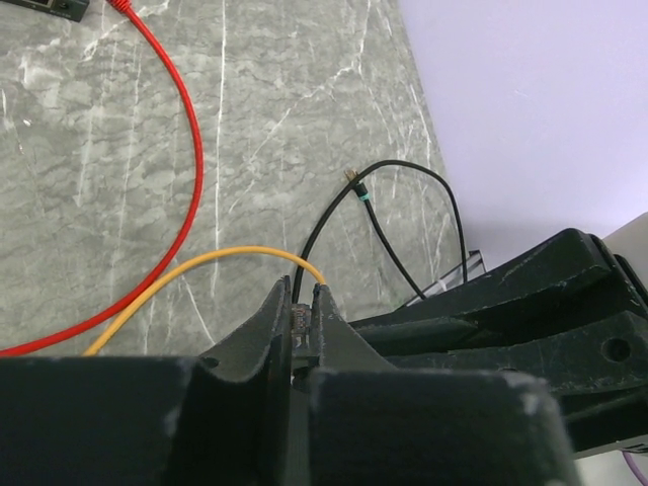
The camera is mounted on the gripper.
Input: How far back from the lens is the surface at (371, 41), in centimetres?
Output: I'd estimate 58.0 centimetres.
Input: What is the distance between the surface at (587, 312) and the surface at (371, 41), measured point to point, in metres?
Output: That's roughly 0.546 metres.
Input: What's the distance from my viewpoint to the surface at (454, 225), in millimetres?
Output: It's roughly 672 millimetres from the lens.
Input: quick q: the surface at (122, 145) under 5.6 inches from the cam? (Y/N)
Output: N
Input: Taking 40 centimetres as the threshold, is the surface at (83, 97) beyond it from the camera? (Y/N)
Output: N
